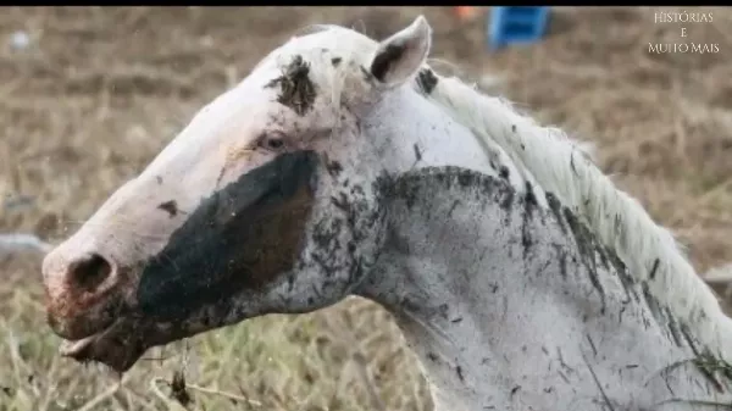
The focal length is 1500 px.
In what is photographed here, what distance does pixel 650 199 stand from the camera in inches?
331

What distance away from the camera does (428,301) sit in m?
2.98

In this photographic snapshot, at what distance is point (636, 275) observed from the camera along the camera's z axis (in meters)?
3.16

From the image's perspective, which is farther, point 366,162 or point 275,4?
point 275,4

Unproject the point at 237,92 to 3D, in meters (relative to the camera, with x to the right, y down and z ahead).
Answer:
(-0.25, -0.22, 2.92)

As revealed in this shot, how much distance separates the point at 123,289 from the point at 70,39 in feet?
38.3

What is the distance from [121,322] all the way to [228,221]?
28 cm

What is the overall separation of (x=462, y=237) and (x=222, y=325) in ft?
1.65

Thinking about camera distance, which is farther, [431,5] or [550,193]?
[431,5]

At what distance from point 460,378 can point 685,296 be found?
22.0 inches

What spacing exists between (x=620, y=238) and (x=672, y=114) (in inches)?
300

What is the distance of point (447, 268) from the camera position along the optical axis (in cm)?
298

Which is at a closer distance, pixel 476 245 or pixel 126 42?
pixel 476 245

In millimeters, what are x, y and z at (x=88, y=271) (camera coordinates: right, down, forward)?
(-508, 121, 2748)

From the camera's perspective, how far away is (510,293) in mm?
3000

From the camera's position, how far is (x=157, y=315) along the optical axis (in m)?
2.83

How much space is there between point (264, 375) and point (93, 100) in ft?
22.2

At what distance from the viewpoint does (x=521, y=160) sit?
10.1ft

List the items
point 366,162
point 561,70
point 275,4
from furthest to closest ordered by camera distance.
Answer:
point 275,4
point 561,70
point 366,162

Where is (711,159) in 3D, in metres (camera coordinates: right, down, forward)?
(2.18, -0.29, 9.46)

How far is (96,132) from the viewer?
1016 centimetres

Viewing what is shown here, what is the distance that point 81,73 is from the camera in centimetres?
1241

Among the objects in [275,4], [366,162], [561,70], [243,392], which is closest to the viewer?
[366,162]
